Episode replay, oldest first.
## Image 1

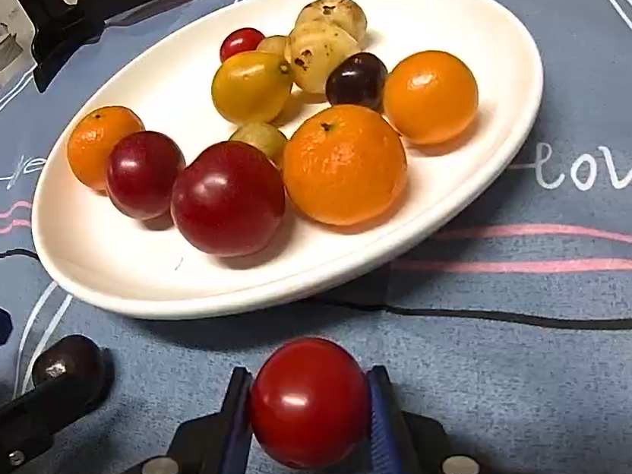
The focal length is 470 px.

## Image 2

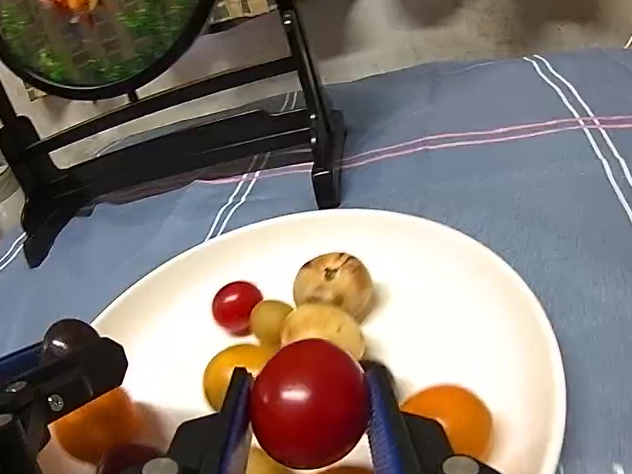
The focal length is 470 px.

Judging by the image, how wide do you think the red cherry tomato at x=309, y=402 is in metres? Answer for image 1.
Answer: 0.028 m
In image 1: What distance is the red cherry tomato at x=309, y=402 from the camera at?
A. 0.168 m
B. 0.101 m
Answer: B. 0.101 m
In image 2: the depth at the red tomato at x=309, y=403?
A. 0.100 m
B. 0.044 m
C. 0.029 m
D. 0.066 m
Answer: A. 0.100 m
